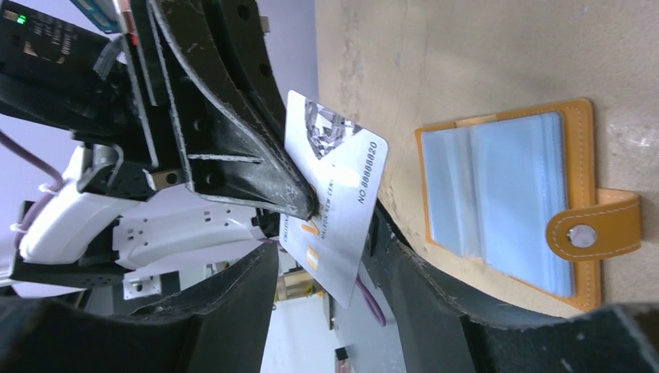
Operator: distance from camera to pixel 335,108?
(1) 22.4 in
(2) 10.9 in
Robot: 1
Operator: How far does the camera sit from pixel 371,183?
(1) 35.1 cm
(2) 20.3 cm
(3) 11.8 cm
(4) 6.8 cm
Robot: 3
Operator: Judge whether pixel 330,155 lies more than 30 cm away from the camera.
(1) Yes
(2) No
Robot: 2
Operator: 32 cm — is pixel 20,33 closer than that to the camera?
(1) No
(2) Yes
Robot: 2
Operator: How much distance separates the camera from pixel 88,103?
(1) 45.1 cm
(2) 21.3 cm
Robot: 2
